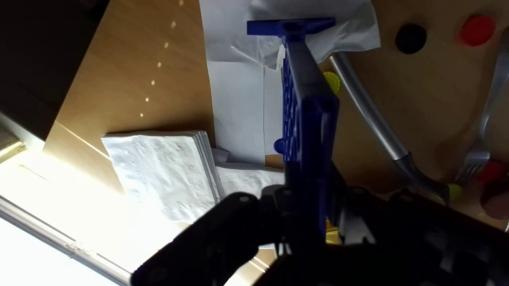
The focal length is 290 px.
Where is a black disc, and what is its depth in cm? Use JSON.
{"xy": [410, 37], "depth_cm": 32.8}
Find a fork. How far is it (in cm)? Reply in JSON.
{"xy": [478, 155], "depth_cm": 38.5}
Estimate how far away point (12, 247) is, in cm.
43.9
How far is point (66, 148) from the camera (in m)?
0.490
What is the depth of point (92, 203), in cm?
54.4
